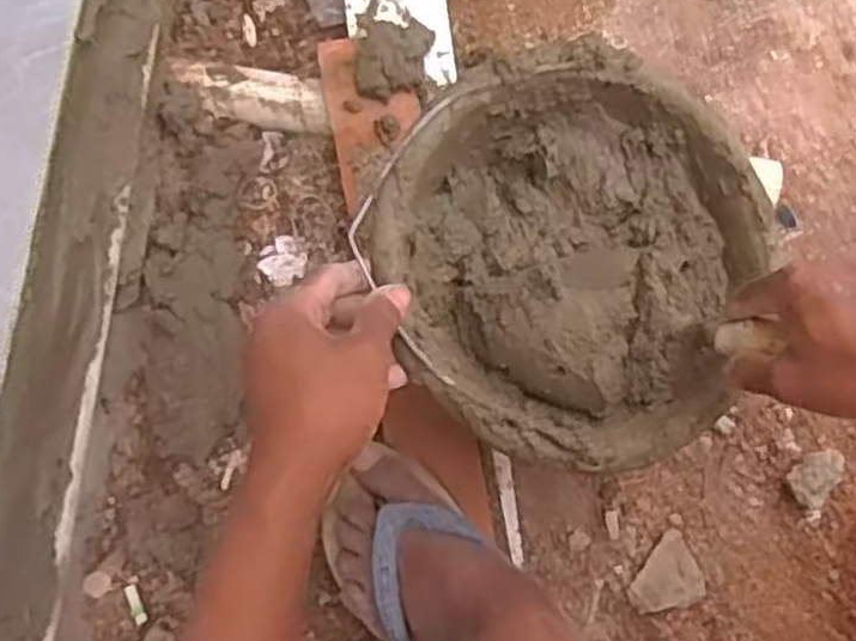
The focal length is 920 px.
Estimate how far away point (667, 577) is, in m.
0.663
